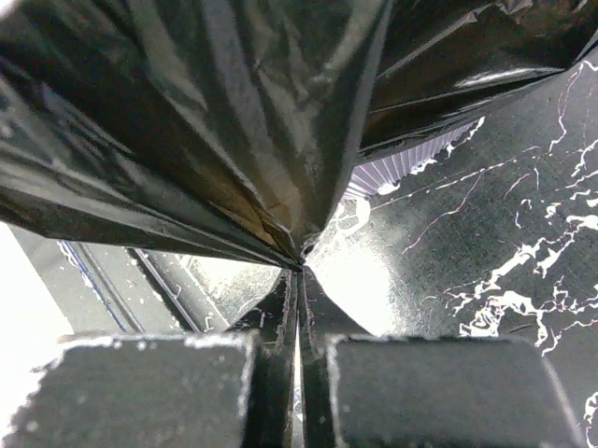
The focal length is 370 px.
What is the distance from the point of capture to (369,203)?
320 millimetres

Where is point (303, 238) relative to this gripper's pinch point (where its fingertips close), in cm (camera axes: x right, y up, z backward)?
(0.2, 1.6, 1.8)

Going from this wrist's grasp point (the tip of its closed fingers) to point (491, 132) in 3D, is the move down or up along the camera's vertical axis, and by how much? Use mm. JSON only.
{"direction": "up", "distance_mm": 96}

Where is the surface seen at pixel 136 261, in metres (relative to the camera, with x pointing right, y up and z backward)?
(-0.181, -0.037, -0.397)

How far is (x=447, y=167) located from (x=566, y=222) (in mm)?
96

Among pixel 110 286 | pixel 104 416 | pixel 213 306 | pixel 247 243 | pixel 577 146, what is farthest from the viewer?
pixel 110 286

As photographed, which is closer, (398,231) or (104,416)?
(104,416)

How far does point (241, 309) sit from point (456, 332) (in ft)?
0.636

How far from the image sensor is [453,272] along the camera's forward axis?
29.6cm

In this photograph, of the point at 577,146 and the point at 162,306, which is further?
the point at 162,306

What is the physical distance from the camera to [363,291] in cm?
31.9

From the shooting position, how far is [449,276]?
0.296 m

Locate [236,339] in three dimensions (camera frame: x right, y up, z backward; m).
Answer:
(-0.006, -0.011, -0.035)

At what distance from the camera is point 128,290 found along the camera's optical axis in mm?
398

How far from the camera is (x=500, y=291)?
284 mm

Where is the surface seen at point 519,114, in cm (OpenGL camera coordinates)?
(17.0, 8.9, -28.4)

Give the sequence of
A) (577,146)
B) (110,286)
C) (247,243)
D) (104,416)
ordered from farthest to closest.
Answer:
(110,286) → (577,146) → (247,243) → (104,416)

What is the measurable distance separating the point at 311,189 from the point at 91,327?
0.392 meters

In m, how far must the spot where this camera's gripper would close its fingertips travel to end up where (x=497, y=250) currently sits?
0.207

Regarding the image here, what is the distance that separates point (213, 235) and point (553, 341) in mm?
276

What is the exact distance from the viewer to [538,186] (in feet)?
0.913

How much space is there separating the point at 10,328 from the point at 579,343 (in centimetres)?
60.7

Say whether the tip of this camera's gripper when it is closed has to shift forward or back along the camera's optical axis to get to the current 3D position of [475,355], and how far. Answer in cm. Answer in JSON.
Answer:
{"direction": "back", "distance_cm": 11.6}

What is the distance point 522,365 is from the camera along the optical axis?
0.108 ft

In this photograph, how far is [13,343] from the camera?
1.496ft

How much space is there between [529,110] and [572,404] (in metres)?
0.223

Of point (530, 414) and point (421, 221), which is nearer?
point (530, 414)
